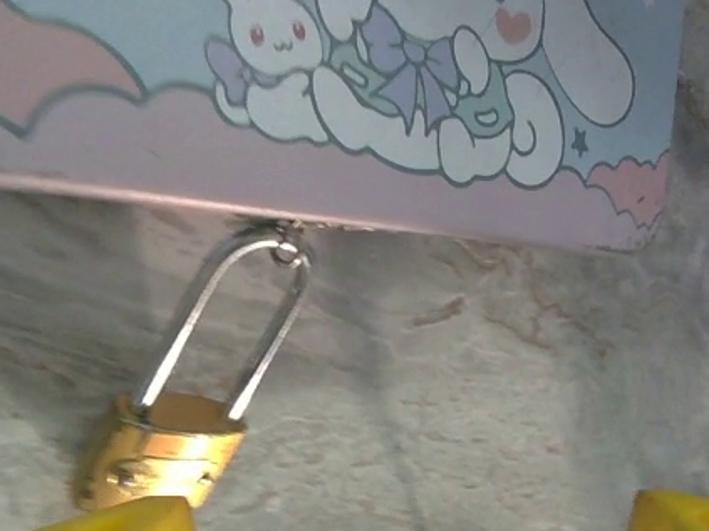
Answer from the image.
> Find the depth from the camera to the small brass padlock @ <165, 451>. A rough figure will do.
14cm
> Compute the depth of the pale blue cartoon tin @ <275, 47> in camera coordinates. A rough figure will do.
9cm
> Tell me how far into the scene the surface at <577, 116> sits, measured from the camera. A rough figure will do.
13cm
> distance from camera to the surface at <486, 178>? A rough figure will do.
11cm
